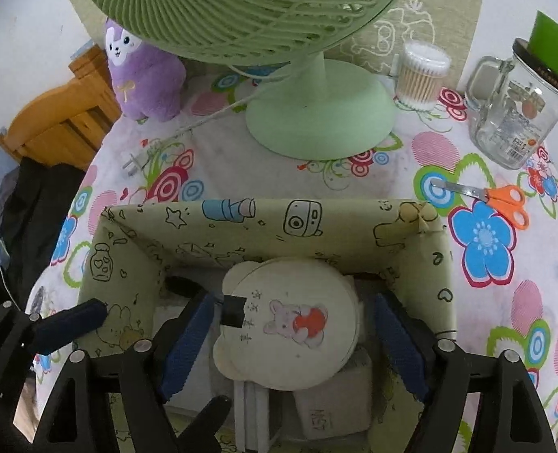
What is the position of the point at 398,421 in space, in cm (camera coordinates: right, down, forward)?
(5.9, 9.9, 8.7)

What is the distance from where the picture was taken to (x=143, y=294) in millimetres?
161

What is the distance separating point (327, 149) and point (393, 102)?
0.376 feet

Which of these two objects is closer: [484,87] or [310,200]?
[310,200]

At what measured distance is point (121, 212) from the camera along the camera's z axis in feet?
0.427

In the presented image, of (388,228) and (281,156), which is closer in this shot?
(388,228)

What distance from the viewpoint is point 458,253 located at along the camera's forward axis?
0.569 feet

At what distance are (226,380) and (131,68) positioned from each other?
13.90 inches

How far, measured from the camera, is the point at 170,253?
0.166m

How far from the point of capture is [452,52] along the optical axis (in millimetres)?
209

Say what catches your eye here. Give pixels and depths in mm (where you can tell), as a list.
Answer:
- white boxes (336, 409): 113 mm
- green desk fan (316, 113): 234 mm
- purple plush (141, 72): 241 mm
- patterned fabric storage box (230, 220): 116 mm
- glass mug jar (515, 110)
- round cream mirror (295, 324)

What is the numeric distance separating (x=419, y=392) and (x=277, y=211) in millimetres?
91

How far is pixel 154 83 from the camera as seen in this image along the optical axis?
25.7 centimetres

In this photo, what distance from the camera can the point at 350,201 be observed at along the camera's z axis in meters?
0.103

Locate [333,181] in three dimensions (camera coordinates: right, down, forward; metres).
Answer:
(0.050, -0.041, 0.223)

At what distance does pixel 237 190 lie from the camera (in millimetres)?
238

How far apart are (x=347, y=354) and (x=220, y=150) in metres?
0.236

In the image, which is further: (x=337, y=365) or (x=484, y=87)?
(x=484, y=87)
